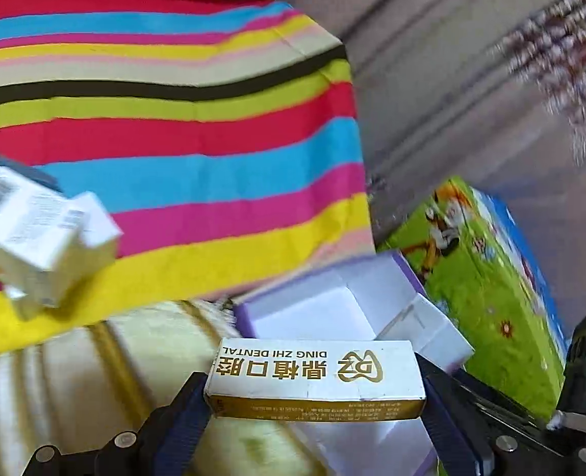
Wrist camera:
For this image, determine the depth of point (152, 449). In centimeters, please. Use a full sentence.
The z-distance from the camera to point (152, 449) is 6.2 cm.
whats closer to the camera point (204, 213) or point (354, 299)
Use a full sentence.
Looking at point (204, 213) and point (354, 299), the camera sits closer to point (204, 213).
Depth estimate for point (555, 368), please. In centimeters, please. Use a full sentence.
Seen from the camera, point (555, 368) lies at a depth of 53.1 cm.
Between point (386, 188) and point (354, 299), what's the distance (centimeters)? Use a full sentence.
Between point (386, 188) and point (354, 299), the distance is 69.5 cm.
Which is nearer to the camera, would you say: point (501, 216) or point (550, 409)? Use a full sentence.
In the depth comparison of point (501, 216) and point (550, 409), the closer one is point (550, 409).
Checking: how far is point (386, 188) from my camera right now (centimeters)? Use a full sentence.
In camera coordinates, point (386, 188) has a depth of 109.2 cm.
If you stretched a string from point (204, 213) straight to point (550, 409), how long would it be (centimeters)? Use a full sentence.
The estimated distance from point (550, 409) to point (204, 213) is 79.8 cm.
